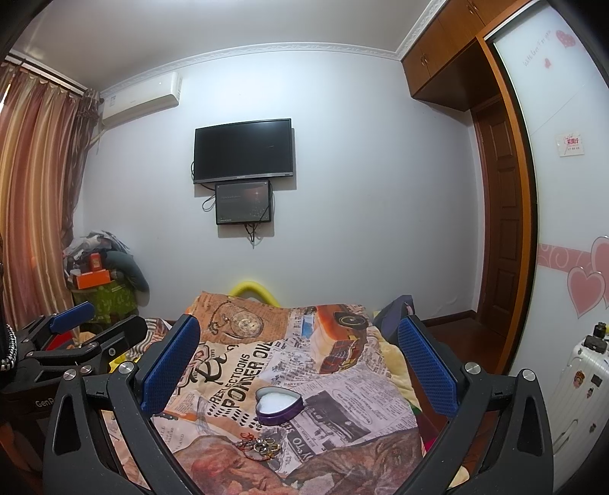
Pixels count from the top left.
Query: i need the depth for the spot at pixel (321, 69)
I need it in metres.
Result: about 1.52 m
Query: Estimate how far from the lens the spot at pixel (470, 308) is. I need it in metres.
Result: about 1.83 m
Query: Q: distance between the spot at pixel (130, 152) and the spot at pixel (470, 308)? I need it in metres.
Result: about 3.50 m
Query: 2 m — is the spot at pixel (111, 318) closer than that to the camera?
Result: yes
